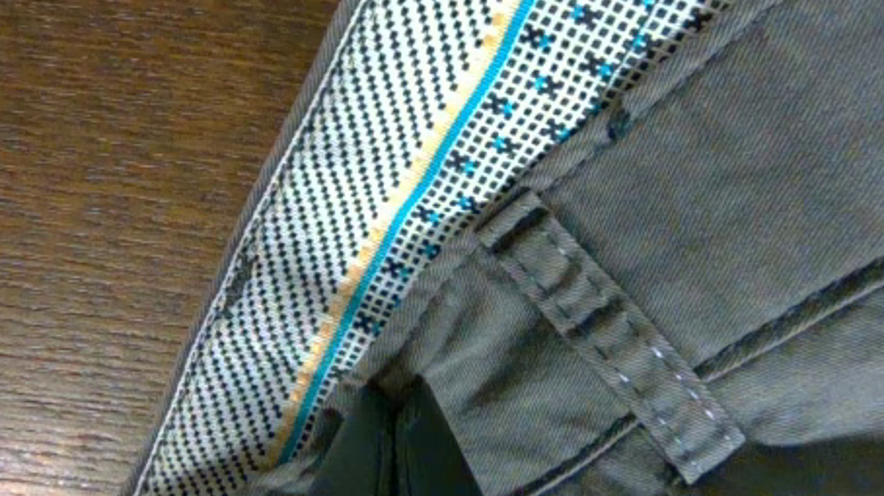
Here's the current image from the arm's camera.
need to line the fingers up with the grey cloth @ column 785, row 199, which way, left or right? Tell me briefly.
Right, I think.
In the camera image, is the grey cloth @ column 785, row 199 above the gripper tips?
Yes.
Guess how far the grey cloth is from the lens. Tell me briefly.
That's 9.5 centimetres.
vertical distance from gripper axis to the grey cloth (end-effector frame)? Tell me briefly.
Go 2.9 centimetres up.
